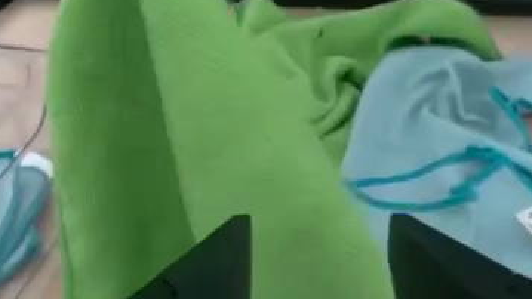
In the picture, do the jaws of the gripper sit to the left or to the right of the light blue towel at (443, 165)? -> left
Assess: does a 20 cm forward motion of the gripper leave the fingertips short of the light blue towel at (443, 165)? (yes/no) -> yes
